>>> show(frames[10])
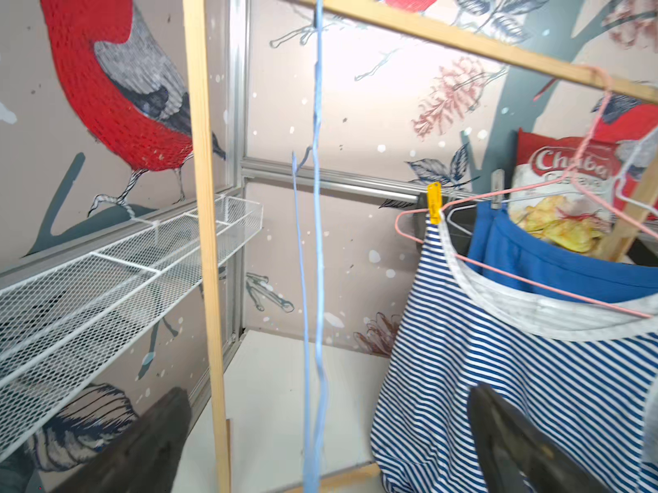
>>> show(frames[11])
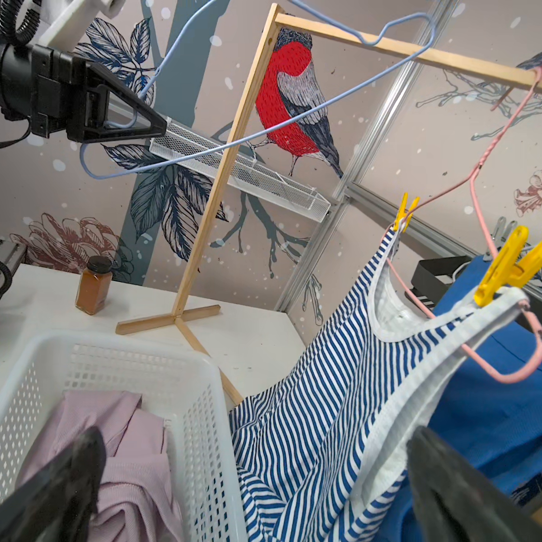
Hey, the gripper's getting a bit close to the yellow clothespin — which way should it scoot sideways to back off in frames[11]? left
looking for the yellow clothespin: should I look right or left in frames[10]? right
